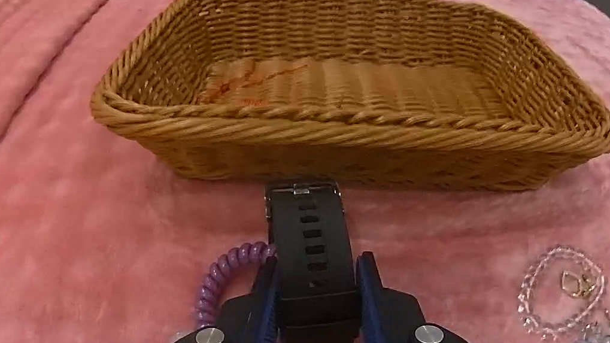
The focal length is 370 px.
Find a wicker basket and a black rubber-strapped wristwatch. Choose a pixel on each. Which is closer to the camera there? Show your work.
Wicker basket: at (253, 82), depth ≈ 25.8 cm
Black rubber-strapped wristwatch: at (319, 304), depth ≈ 10.4 cm
Depths: 10.4 < 25.8
Answer: black rubber-strapped wristwatch
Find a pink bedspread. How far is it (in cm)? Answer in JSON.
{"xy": [14, 239], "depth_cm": 15.4}
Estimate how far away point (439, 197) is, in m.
0.201
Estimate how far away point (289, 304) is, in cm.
10.4
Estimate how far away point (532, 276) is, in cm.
16.3
